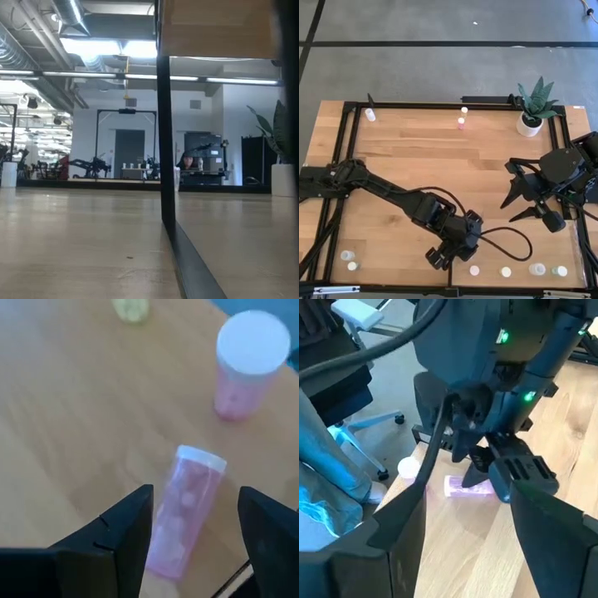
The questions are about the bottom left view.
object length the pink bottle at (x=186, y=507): 3 inches
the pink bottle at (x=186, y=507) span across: 1 inch
